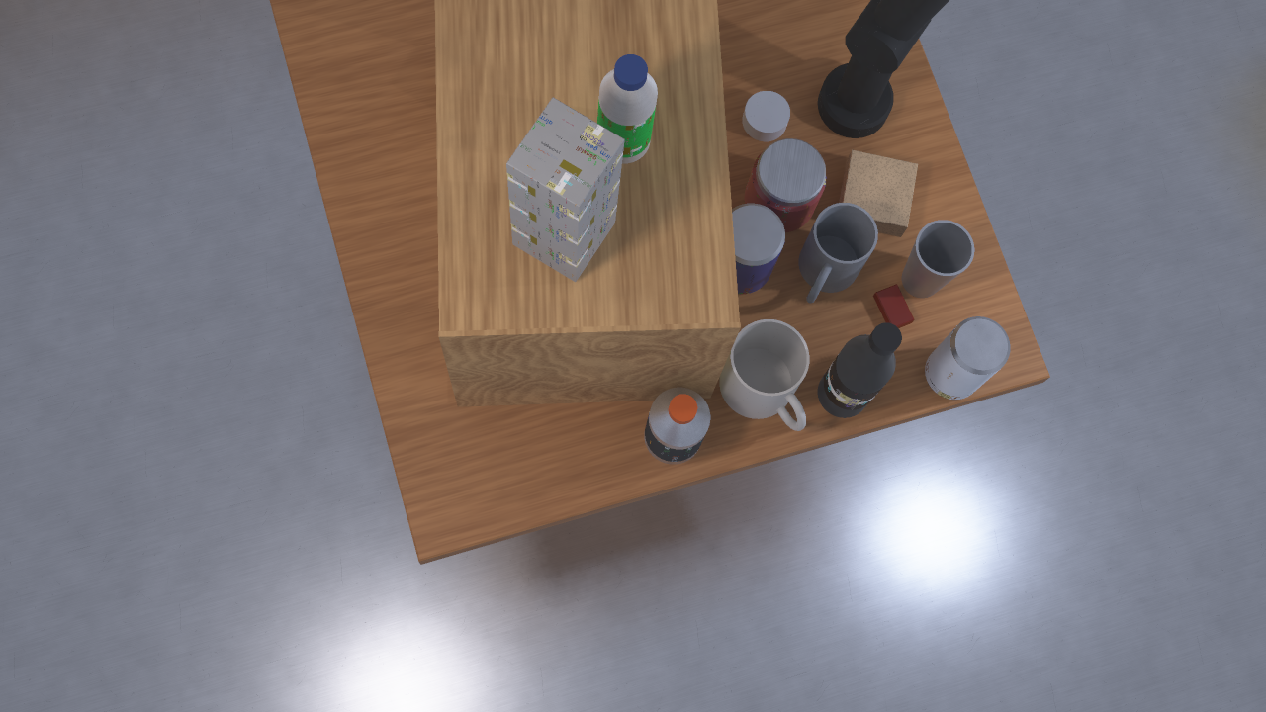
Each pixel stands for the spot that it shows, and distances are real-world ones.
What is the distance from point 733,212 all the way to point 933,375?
29.8cm

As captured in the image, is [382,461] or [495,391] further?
[382,461]

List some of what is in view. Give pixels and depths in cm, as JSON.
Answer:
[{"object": "bottle", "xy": [677, 425], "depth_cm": 154.2}, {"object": "cup", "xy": [940, 254], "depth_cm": 169.8}]

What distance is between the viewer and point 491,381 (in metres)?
1.55

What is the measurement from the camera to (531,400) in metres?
1.65

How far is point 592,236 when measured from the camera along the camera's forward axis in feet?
4.44

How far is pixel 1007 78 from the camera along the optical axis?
250.6 cm

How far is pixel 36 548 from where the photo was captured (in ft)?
7.24

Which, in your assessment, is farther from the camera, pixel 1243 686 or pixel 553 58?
pixel 1243 686

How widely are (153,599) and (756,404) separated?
1.09 meters

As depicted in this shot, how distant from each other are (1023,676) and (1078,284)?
652 millimetres

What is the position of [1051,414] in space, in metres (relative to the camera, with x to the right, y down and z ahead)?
(0.676, 0.095, 2.348)

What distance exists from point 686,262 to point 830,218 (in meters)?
0.32

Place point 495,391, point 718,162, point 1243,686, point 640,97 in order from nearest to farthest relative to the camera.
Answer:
point 640,97 → point 718,162 → point 495,391 → point 1243,686

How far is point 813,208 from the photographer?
1687 mm

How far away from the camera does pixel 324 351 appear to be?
231.3 cm

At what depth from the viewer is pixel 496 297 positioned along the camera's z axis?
139.7cm

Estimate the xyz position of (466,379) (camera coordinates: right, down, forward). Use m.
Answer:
(-0.176, 0.025, 1.539)
